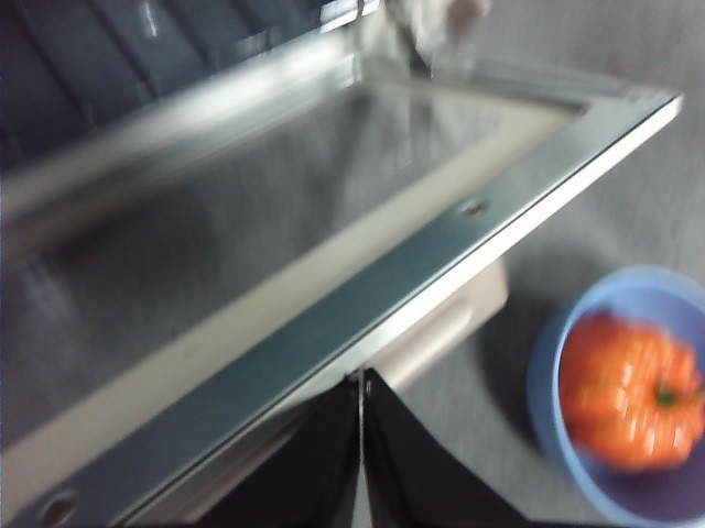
If you had to nudge the orange pumpkin out of the gripper's reach, which direction, left or right, in the camera frame would you nudge it?
Answer: right
Suppose the image were accidentally flipped top-to-bottom. On which side of centre would the orange pumpkin then be, right or left?
Answer: right
